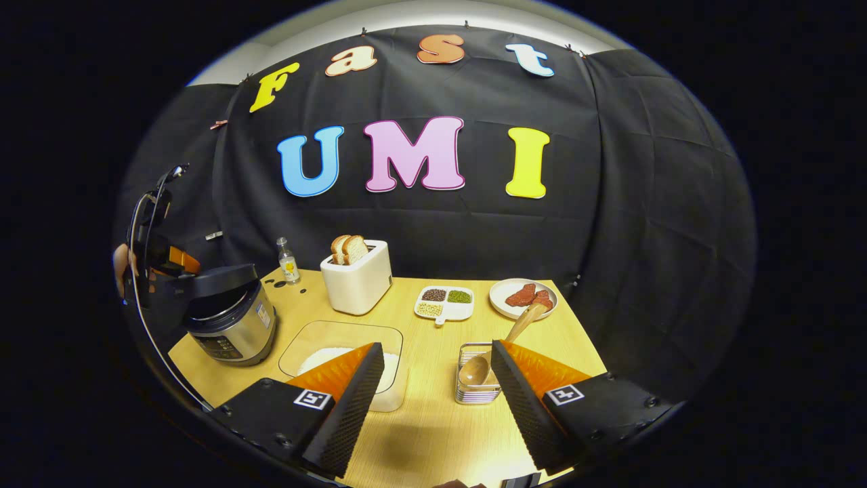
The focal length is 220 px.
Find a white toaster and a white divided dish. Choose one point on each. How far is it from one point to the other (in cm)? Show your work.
White toaster: at (356, 282), depth ≈ 52.1 cm
White divided dish: at (456, 310), depth ≈ 55.9 cm
Difference in the image plane ≈ 27.1 cm
Depth difference = 55.9 − 52.1 = 3.8 cm
Straight-line distance = √(difference in the image plane² + depth difference²) = √(27.1² + 3.8²) = 27.4 cm
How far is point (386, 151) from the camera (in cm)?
70.8
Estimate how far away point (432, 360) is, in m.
0.398
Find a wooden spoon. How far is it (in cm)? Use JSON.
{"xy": [474, 375], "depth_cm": 28.3}
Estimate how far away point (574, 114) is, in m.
0.620
